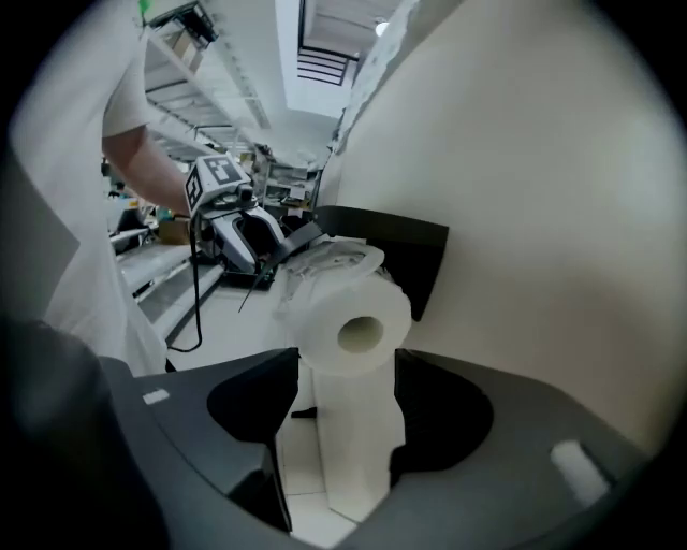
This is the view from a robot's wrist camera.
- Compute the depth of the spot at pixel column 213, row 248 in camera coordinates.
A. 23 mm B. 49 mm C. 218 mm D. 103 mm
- C. 218 mm
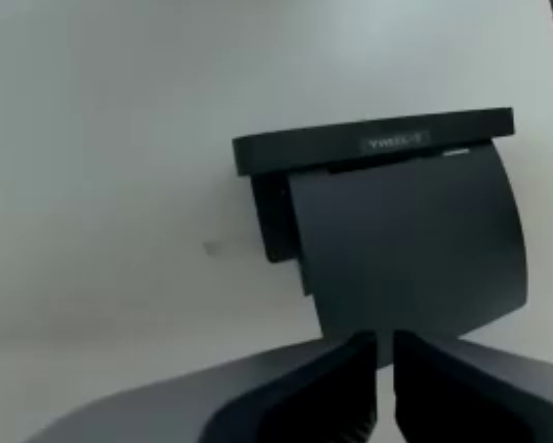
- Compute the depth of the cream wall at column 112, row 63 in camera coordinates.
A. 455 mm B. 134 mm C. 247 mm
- C. 247 mm
